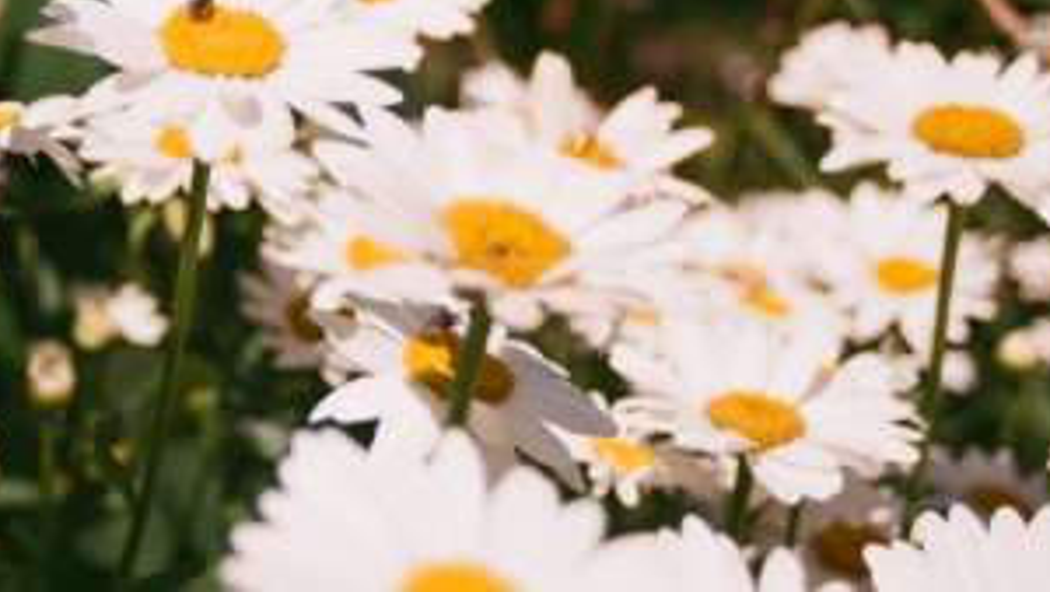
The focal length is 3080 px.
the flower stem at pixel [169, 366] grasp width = 0.3 centimetres
